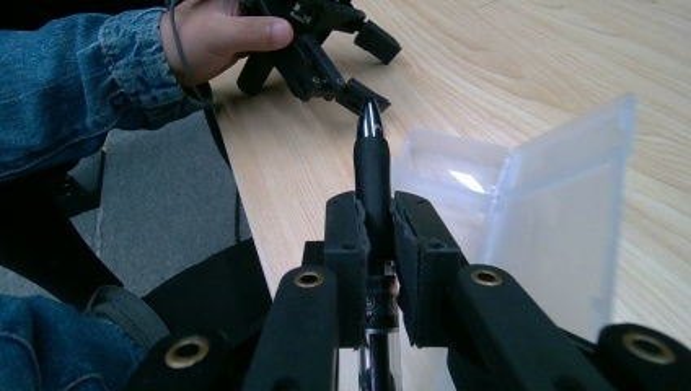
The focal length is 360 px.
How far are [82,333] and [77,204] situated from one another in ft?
4.308

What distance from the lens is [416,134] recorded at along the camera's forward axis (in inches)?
11.04

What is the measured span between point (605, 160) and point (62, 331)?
379mm

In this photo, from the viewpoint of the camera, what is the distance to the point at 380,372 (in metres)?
0.089

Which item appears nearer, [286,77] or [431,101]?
[286,77]

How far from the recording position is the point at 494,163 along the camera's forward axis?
253 millimetres

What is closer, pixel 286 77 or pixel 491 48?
pixel 286 77

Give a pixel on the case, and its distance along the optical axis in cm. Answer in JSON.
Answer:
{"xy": [520, 212], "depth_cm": 22.7}

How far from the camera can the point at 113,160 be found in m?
1.415

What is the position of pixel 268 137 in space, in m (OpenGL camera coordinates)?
(-0.067, 0.050, -0.311)

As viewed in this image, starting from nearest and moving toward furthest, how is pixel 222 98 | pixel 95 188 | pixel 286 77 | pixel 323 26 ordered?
pixel 286 77
pixel 323 26
pixel 222 98
pixel 95 188

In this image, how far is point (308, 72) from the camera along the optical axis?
0.258m

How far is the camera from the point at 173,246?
1.111 meters

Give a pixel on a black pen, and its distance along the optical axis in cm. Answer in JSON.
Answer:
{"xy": [372, 166], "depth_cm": 9.9}

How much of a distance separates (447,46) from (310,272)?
1.098 ft

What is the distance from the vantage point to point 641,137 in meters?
0.245

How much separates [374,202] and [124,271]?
1226mm

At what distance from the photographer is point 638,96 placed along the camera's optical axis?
0.876 feet

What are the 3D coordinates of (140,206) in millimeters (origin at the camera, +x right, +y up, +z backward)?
(-717, -38, -1239)
